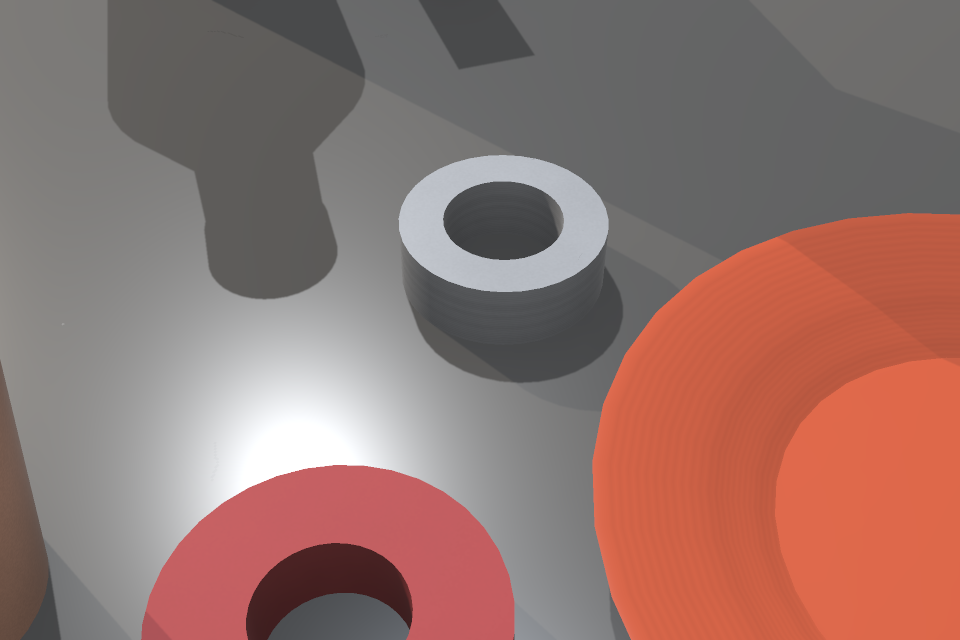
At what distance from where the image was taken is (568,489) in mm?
263

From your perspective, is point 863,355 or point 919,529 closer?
point 919,529

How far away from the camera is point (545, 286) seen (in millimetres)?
283

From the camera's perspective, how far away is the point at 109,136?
1.175 feet

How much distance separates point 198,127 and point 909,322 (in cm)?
22.0

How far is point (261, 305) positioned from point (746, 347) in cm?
12.7

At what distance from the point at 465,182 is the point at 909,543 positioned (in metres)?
0.145

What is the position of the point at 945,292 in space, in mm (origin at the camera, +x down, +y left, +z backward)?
(-7, -120, -293)

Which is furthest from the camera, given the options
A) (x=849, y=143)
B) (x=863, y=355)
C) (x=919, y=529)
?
(x=849, y=143)

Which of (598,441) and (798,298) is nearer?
(598,441)

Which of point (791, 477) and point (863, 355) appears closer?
point (791, 477)

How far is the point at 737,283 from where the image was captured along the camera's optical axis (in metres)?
0.289

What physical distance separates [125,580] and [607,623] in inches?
4.09

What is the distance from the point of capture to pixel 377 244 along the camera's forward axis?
32.2cm

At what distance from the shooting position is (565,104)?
37.0cm

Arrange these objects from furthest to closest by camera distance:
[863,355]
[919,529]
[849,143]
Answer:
[849,143]
[863,355]
[919,529]

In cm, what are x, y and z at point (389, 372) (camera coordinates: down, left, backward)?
(1.3, 2.3, -28.8)

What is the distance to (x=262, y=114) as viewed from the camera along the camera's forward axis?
36.6 centimetres

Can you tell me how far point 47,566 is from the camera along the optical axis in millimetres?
247

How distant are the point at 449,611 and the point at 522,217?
0.133 meters

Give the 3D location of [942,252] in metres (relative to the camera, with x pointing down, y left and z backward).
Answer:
(-0.018, -0.122, -0.299)

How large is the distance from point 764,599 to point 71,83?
278mm

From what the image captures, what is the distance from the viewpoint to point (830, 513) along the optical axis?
25.3cm
